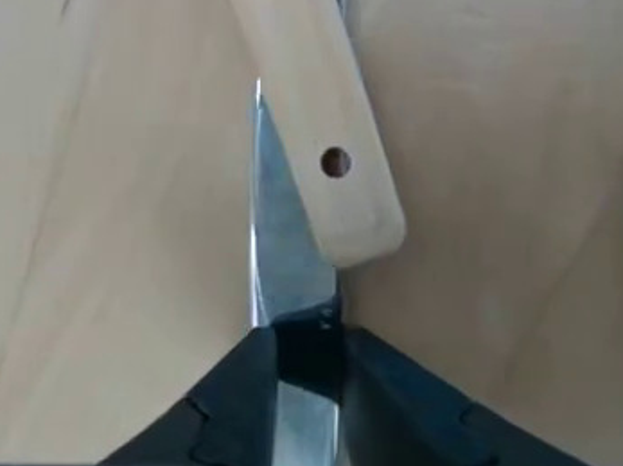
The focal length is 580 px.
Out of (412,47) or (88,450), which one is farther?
(88,450)

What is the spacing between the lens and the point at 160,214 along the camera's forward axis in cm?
10.1

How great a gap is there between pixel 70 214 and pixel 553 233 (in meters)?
0.08

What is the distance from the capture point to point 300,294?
9.5 cm

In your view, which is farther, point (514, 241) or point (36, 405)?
point (36, 405)

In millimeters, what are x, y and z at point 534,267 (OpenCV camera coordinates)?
(33, 5, 92)

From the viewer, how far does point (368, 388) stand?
0.08 metres

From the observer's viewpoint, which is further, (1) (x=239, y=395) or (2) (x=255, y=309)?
(2) (x=255, y=309)

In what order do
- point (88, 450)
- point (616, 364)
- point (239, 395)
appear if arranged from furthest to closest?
point (88, 450) → point (616, 364) → point (239, 395)

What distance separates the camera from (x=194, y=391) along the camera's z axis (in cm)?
7.5

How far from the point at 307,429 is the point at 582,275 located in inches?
1.99

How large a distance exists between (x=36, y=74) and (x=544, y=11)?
8.4 centimetres

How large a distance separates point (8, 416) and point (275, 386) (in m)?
0.07

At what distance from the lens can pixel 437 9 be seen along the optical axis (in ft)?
0.28

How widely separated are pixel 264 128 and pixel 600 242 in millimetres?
53

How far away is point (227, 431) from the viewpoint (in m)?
0.06

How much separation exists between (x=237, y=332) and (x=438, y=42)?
0.189 ft

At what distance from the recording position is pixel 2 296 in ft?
0.38

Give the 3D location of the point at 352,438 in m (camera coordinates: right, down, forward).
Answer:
(0.006, 0.032, 0.092)

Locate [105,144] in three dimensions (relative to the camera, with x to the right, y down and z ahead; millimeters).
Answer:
(-37, -16, 101)

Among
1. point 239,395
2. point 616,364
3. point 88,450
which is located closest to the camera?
point 239,395

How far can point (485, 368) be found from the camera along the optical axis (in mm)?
98

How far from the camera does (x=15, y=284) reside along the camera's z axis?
11.2 centimetres
